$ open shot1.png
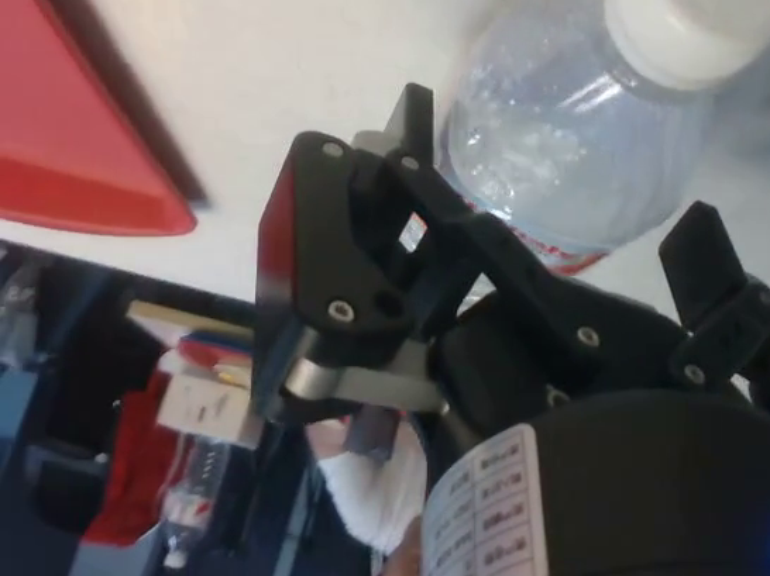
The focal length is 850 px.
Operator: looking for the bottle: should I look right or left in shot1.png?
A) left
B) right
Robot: A
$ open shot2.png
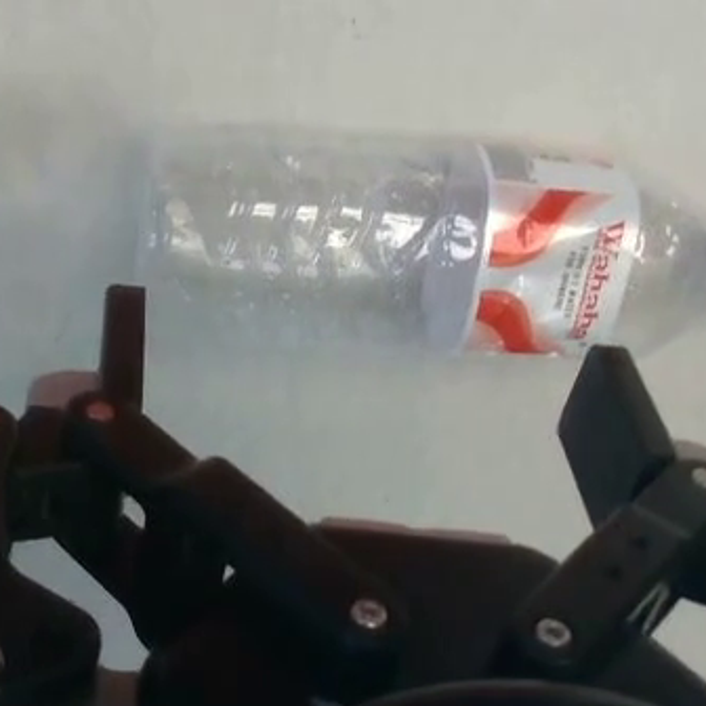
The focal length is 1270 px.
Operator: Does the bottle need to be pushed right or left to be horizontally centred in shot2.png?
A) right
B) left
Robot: B
